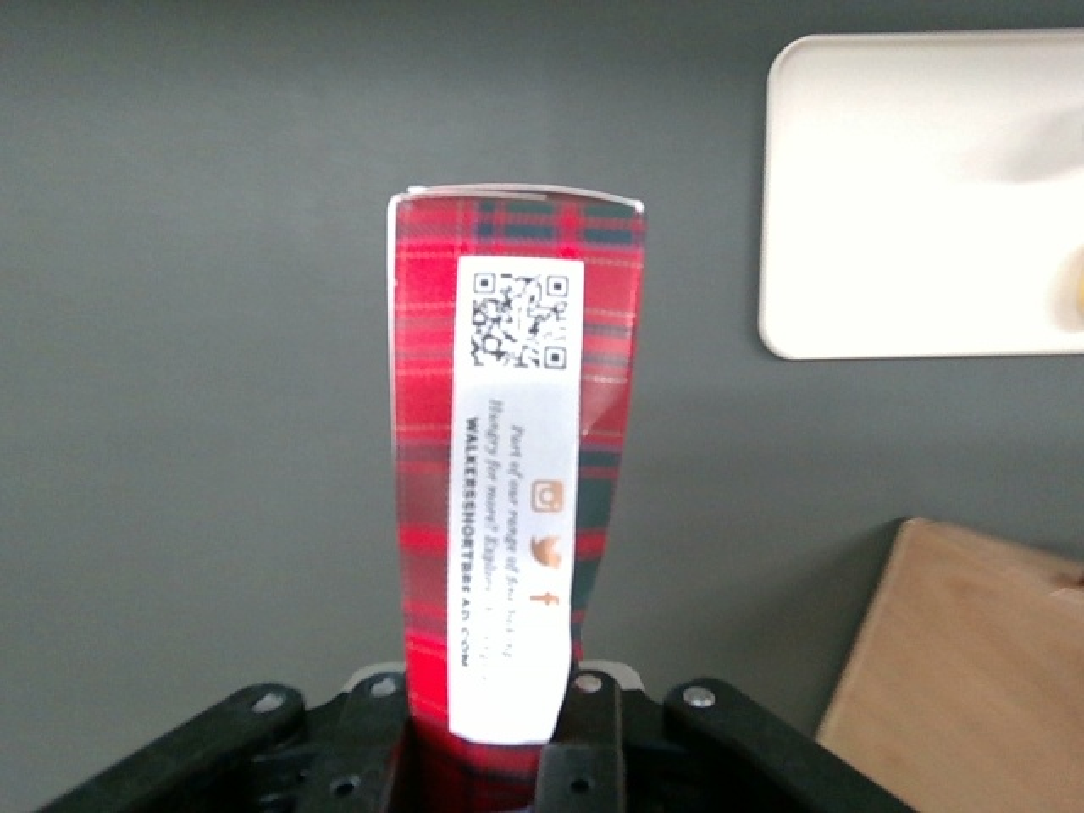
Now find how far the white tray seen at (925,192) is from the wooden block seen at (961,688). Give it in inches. Estimated: 16.1 inches.
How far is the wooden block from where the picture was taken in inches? Approximately 19.9 inches.
